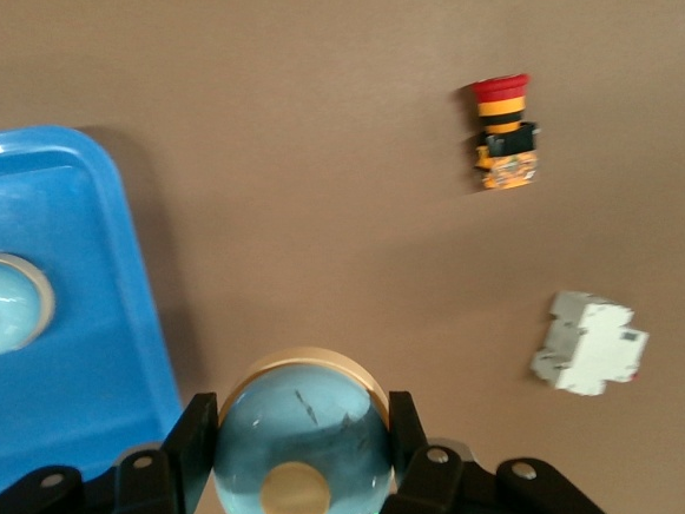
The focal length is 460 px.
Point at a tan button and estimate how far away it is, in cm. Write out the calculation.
Pixel: (296, 496)
Edges: (261, 494), (330, 494)
Apparent size = 330 - 261 = 69 px
Real size ≈ 2.0 cm
Distance = focal length × real size / apparent size = 460 × 2.0 / 69 = 13.3 cm
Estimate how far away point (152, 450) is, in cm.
11.6
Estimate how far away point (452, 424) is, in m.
0.394
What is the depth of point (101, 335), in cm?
31.8
